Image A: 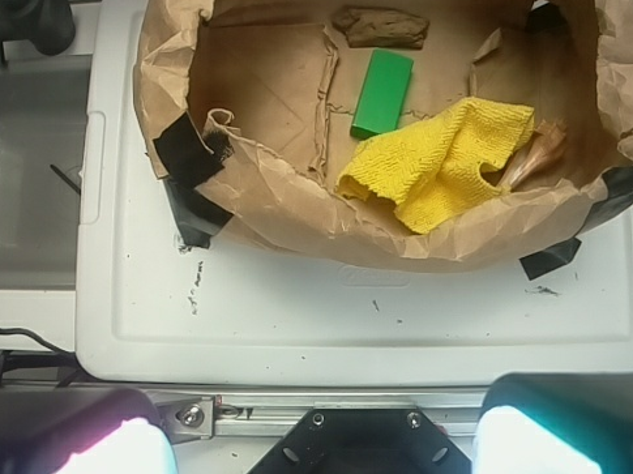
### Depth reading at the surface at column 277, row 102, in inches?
12.1

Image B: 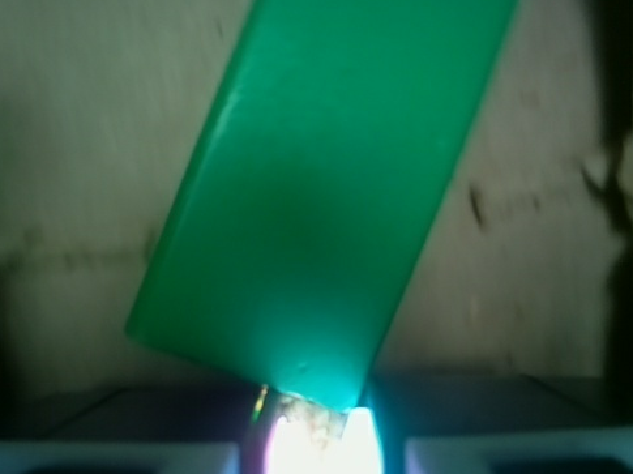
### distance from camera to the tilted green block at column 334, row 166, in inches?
2.0

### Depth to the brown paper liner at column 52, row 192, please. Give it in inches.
2.2

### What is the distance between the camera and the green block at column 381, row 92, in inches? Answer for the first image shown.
11.7

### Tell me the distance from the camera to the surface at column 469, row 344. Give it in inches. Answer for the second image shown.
2.8

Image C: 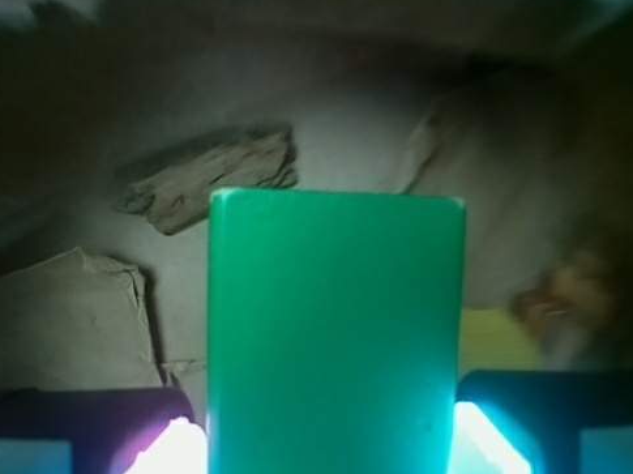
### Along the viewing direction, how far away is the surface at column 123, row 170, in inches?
6.1

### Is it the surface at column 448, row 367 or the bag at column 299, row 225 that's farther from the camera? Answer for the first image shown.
surface at column 448, row 367

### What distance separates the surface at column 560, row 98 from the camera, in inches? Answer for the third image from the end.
11.7

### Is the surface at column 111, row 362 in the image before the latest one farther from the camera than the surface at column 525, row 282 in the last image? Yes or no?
no

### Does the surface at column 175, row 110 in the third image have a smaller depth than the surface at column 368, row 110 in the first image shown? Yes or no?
yes

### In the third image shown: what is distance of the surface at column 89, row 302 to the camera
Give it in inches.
6.1

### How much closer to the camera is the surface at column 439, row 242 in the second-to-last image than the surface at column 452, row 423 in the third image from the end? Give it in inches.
8.2

